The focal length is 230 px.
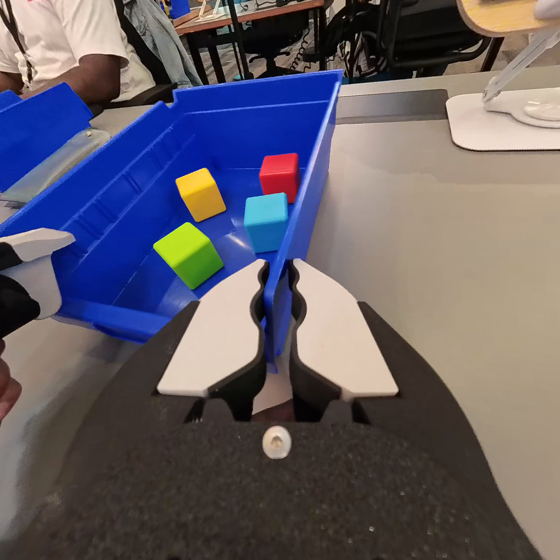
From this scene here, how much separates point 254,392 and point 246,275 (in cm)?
5.2

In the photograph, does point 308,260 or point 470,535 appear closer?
point 470,535

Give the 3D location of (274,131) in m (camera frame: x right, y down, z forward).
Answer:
(-0.007, -0.189, 0.299)

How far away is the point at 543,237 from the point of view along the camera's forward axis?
0.685ft

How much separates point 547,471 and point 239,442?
0.184m

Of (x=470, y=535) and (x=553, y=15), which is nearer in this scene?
(x=470, y=535)

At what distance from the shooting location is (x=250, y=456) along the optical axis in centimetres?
4.7

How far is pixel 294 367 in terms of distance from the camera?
72 mm

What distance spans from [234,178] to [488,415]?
361 mm

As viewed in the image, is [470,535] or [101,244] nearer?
[470,535]

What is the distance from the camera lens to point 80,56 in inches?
26.57

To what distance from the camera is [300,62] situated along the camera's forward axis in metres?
2.374

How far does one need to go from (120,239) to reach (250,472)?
26.7 cm

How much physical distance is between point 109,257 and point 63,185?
69mm

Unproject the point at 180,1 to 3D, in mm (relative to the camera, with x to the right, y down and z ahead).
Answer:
(-808, -2265, 1911)

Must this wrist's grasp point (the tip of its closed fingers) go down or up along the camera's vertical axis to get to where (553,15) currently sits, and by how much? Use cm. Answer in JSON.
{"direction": "up", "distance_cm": 20.1}

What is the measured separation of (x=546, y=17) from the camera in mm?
190

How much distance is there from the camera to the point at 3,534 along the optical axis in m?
0.148

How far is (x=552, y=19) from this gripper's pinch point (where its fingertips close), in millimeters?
304

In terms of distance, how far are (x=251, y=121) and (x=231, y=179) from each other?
78 millimetres

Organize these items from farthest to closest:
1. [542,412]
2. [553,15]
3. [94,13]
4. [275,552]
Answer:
[94,13] > [553,15] > [542,412] > [275,552]

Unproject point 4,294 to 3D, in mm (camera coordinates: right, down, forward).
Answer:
(-167, 9, 142)

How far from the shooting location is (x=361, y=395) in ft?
0.205

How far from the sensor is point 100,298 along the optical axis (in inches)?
9.02

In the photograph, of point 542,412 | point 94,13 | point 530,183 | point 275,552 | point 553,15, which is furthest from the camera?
point 94,13

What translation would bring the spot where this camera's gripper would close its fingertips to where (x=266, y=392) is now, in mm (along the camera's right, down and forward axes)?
(-9, 92, 28)

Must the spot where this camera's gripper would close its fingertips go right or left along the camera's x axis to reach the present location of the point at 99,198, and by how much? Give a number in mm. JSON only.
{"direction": "left", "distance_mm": 170}
